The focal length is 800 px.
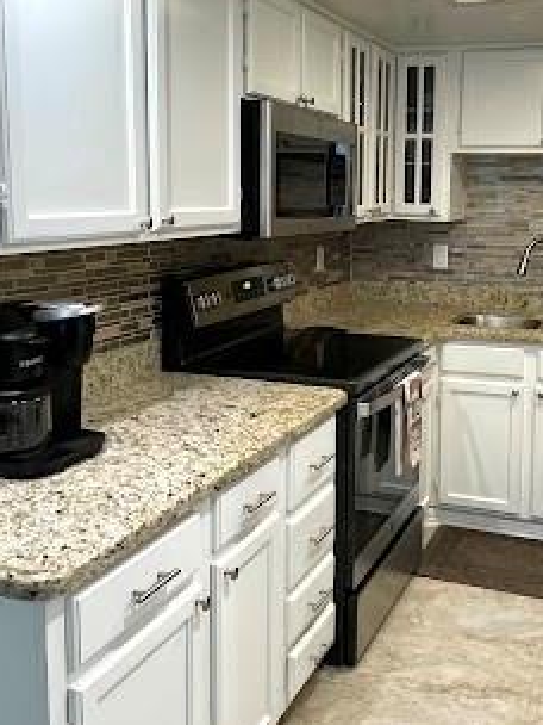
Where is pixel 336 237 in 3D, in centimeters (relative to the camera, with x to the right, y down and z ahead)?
(34, -64, 395)

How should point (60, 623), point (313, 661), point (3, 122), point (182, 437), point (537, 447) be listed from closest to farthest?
point (60, 623), point (3, 122), point (182, 437), point (313, 661), point (537, 447)

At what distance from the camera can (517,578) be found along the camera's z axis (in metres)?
3.12

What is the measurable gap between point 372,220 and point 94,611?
2.42 metres

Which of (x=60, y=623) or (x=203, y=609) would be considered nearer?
(x=60, y=623)

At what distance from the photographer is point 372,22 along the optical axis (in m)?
3.07

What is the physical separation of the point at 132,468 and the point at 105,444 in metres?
0.19

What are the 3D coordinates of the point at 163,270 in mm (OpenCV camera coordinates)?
(-338, -304, 2628)

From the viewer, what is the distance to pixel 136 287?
2.51m

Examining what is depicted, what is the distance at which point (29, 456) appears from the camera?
1.76 metres

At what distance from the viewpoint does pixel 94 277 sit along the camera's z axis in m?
2.35

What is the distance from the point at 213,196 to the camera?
2.27 m

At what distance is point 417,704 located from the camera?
7.84ft

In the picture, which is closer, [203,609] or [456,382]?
[203,609]

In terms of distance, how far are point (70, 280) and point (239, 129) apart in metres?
0.65

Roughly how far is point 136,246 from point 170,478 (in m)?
1.02

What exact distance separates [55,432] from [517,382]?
2094mm

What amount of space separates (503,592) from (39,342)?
6.87ft

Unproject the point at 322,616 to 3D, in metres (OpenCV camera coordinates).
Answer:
(0.16, 0.75, 2.43)

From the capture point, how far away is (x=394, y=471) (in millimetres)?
2857

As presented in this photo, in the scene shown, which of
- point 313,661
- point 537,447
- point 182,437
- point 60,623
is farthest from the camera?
point 537,447

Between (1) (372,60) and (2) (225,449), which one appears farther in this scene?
(1) (372,60)

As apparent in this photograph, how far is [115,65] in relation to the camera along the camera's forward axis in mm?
1867
